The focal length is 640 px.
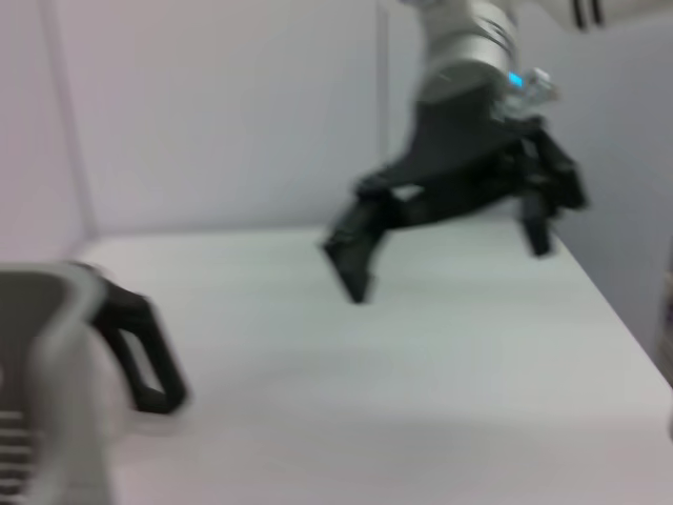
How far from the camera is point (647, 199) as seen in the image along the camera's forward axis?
831 mm

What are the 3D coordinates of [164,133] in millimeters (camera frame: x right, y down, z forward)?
(-201, -151, 784)

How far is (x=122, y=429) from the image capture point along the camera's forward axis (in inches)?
18.45

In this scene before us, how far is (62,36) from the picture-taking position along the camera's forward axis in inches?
28.97

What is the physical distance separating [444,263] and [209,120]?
33.2cm

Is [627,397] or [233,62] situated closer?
[627,397]

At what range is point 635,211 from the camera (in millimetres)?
838

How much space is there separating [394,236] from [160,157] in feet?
1.003

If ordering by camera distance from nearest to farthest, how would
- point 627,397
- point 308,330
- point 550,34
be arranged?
point 627,397, point 308,330, point 550,34

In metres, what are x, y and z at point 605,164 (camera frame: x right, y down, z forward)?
(0.343, -0.115, 0.804)

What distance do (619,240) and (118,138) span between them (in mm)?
657

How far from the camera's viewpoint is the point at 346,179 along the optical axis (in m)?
0.815

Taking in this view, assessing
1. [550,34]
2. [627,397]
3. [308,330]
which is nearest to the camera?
[627,397]

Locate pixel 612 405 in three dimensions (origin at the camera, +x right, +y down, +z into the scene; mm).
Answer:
(199, 105, 455)

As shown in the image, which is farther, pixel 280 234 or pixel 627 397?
pixel 280 234

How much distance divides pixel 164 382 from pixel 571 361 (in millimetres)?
310

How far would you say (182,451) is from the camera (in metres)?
0.441

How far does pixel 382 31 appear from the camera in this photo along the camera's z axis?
0.743m

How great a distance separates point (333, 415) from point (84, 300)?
264mm

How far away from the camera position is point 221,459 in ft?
1.416

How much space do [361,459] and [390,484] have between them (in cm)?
2.9

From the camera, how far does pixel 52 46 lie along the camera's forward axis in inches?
29.08
